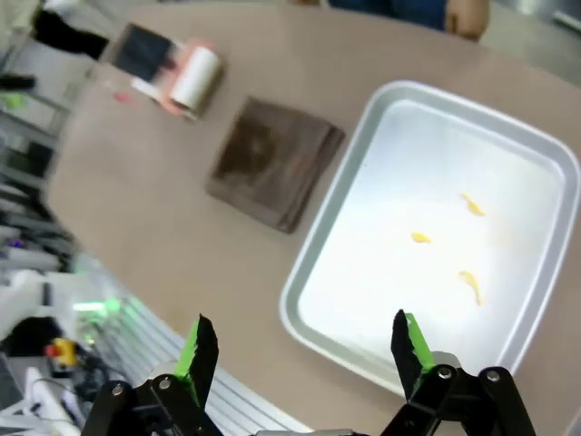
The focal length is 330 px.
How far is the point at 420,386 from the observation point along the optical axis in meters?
0.086

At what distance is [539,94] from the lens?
340 millimetres

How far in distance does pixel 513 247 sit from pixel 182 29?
2.396 ft

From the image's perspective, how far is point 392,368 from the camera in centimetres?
36.3

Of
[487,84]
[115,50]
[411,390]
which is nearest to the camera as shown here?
[411,390]

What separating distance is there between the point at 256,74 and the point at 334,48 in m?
0.136

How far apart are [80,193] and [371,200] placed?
0.636m

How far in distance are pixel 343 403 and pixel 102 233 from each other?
1.783 ft

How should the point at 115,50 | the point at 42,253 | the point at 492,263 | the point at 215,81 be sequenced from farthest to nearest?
the point at 42,253 → the point at 215,81 → the point at 115,50 → the point at 492,263

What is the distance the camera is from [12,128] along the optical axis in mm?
1386

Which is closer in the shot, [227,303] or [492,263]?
[492,263]

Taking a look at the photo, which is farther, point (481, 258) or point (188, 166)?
point (188, 166)

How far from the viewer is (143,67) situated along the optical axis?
0.465 meters

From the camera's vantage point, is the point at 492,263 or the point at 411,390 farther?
the point at 492,263

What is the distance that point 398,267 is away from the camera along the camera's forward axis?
15.05 inches

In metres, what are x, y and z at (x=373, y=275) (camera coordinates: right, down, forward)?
(0.100, 0.062, 0.392)

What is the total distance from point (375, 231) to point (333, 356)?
0.159 meters

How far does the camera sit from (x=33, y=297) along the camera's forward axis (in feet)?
1.846

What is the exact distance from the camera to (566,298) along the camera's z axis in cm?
29.4

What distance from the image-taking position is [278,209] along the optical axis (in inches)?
17.46

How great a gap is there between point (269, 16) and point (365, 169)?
0.356 meters

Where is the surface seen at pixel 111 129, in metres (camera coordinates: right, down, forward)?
(-0.400, -0.210, 0.645)

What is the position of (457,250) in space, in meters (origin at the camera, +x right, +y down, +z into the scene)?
(0.197, 0.031, 0.358)
